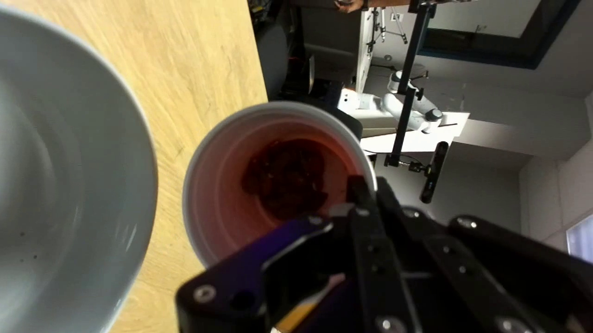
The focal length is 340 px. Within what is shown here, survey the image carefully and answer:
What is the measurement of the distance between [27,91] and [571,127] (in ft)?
15.175

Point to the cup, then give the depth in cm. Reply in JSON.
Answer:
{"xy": [213, 204], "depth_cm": 19.2}

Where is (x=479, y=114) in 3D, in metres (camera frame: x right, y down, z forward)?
(2.038, -0.584, 3.841)

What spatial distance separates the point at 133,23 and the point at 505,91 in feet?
14.816

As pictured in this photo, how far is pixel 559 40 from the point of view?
3335mm

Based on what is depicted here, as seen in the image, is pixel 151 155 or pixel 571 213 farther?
pixel 571 213

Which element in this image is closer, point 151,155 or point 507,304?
point 507,304

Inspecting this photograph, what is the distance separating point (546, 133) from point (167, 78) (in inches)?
171.43

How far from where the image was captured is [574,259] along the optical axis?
0.332 feet

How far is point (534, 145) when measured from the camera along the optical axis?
3854 millimetres

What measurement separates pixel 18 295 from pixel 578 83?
4.750 m

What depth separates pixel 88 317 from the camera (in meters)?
0.193

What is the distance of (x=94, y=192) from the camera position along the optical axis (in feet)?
0.698

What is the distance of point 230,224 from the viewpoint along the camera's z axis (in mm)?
199

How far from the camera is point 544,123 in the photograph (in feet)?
12.121

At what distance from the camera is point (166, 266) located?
0.335m

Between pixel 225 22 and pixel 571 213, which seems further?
pixel 571 213

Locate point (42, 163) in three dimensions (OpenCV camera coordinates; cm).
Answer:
(-14.6, -0.2, 19.4)
